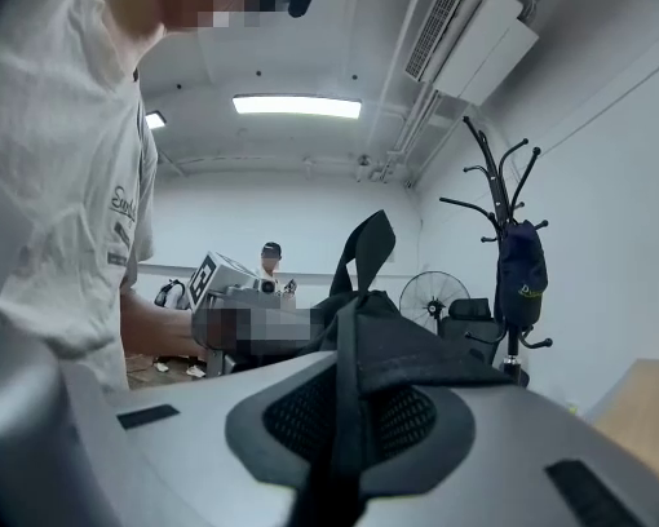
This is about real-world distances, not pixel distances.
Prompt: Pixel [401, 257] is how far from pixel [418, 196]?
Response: 106.0cm

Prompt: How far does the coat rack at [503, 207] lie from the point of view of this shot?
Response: 43.1cm

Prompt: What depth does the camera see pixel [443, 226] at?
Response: 217.3cm

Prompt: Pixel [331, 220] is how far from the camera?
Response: 280.2cm

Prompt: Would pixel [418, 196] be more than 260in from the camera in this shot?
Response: Nope

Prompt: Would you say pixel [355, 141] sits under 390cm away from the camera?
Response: Yep

